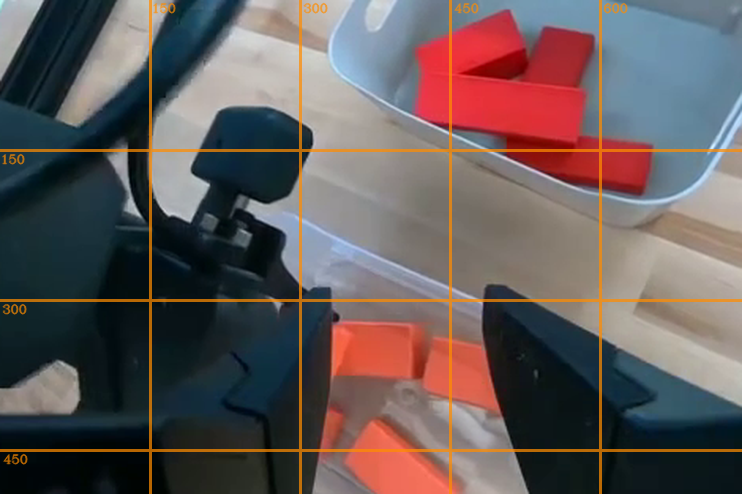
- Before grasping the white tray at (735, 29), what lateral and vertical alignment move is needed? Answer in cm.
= right: 19.2, then up: 5.6
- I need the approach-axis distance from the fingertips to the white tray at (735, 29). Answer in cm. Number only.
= 20.1
